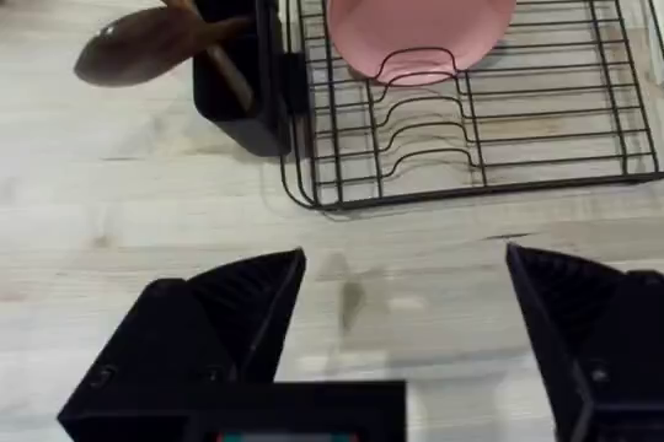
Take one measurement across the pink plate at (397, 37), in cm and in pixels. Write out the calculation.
Actual span ≈ 16.4 cm
Opposite edges: (333, 42), (496, 42)
Span in the image = 496 − 333 = 163 px
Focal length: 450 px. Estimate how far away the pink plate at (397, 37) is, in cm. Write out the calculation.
Depth = focal length × actual span ÷ span in the image = 450 × 16.4 ÷ 163 = 45.3 cm
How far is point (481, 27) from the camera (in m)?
0.449
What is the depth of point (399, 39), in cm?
45.2
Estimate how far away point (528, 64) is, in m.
0.517
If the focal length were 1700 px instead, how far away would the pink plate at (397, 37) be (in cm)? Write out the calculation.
Depth = focal length × actual span ÷ span in the image = 1700 × 16.4 ÷ 163 = 171.0 cm
